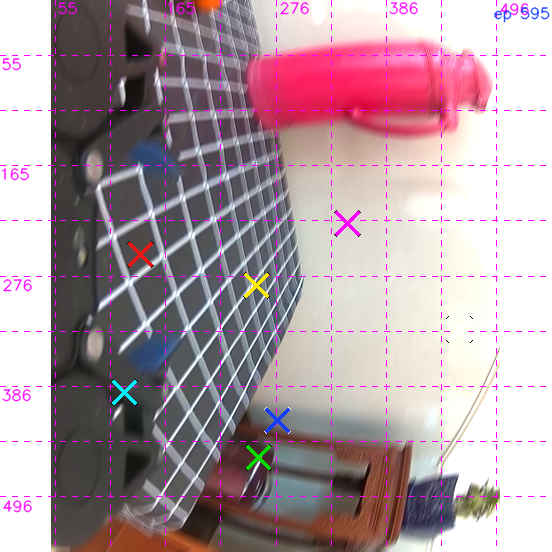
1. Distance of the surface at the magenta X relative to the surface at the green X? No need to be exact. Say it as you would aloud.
sixty-seven centimetres
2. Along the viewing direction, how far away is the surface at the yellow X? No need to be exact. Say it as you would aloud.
forty-four centimetres
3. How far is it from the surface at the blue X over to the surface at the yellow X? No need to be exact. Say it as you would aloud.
seventy-five centimetres
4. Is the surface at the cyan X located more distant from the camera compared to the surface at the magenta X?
no
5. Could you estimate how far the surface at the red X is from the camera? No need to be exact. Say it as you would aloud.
twenty-two centimetres
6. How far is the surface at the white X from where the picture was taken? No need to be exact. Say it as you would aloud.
sixty-two centimetres
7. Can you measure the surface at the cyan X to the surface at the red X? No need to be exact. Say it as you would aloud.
seventeen centimetres
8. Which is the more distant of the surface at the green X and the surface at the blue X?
the surface at the blue X
